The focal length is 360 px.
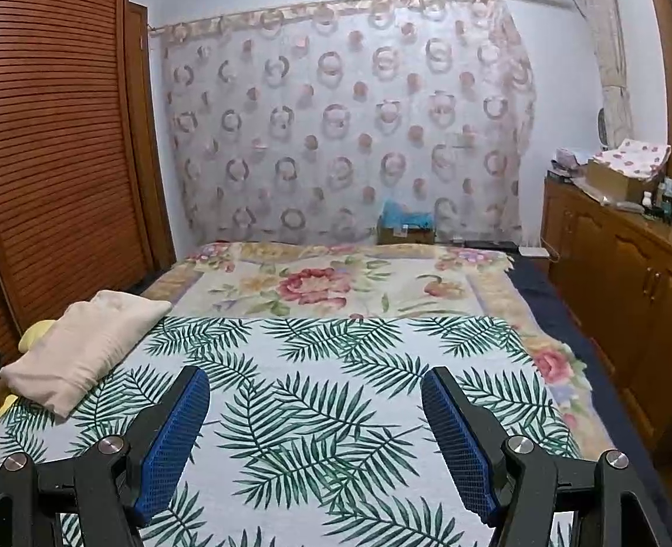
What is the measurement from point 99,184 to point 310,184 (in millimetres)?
1227

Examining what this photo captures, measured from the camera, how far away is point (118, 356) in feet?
1.38

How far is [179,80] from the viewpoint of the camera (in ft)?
6.13

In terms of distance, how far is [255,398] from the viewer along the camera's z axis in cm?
36.7

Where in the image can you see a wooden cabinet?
(659,289)

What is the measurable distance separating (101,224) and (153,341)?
820 millimetres

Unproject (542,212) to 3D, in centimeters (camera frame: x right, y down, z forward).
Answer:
(120.8, -35.7, 188.4)

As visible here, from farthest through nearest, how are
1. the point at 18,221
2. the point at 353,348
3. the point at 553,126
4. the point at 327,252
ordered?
the point at 553,126 > the point at 327,252 > the point at 18,221 > the point at 353,348

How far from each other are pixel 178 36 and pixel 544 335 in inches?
93.94

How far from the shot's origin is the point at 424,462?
0.28m

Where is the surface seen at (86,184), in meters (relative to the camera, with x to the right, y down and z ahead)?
(-0.796, -0.290, 0.958)

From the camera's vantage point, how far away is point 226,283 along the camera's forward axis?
4.061 feet

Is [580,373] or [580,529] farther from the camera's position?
[580,373]

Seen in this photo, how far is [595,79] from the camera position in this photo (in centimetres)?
151.3

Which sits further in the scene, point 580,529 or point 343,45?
point 343,45

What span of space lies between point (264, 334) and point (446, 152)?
5.646 ft

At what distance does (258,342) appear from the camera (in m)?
0.46

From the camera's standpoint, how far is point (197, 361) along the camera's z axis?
0.43m
